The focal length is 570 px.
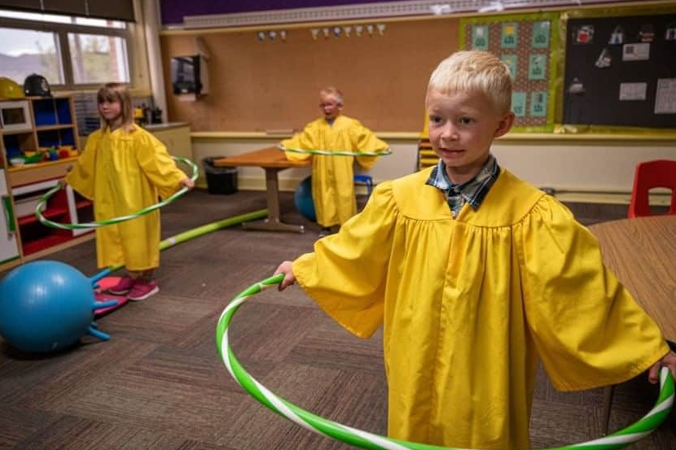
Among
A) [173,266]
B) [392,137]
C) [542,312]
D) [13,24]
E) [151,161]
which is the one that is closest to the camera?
[542,312]

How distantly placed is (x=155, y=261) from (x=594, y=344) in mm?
3344

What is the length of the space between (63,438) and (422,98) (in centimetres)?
558

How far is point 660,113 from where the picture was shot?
622 centimetres

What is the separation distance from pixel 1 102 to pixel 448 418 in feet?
16.0

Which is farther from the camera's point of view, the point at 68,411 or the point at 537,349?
the point at 68,411

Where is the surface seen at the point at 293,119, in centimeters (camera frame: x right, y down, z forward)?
(-59, -141, 758)

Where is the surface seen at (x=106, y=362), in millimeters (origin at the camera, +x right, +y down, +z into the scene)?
(-1297, 771, 3179)

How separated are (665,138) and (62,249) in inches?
252

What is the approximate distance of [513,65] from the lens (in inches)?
258

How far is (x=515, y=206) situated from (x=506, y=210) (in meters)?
0.03

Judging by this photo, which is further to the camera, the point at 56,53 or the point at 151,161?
the point at 56,53

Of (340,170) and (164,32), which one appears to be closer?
(340,170)

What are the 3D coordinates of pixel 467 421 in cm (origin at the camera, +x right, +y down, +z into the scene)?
(34, 52, 147)

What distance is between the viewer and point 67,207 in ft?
18.1

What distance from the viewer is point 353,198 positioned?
18.5 feet

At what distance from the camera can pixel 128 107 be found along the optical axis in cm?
387

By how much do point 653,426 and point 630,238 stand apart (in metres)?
1.48

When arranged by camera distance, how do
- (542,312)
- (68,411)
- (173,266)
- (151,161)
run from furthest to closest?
(173,266)
(151,161)
(68,411)
(542,312)

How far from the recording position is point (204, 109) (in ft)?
26.3

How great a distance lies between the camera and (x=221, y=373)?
3.04 m

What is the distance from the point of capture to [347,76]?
719cm

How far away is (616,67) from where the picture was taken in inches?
246
